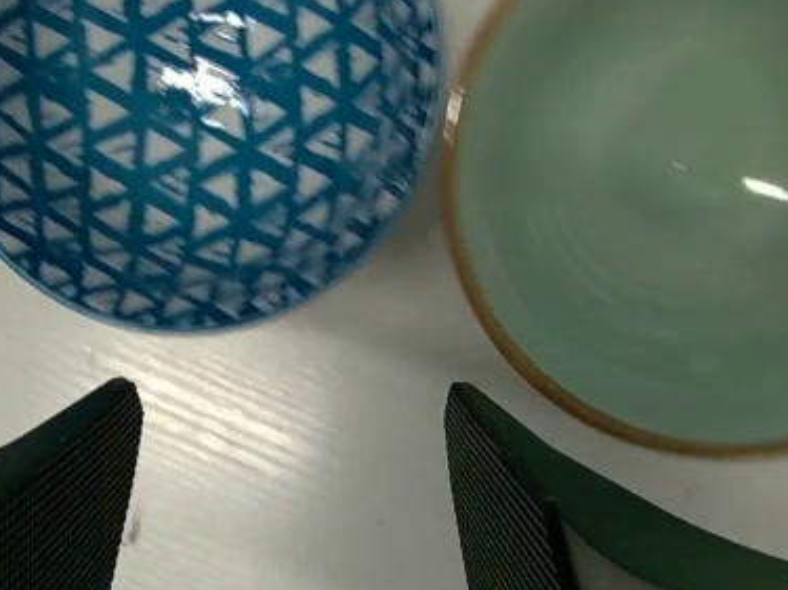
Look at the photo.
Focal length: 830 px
If this image were projected onto a see-through screen, is the pale green bowl seen at (726, 103) on the left or right for viewers behind the screen?
1) right 2) left
2
Relative to the blue triangle-patterned bowl seen at (183, 47), is steering to the right a move away from or toward it?
1) toward 2) away from
2
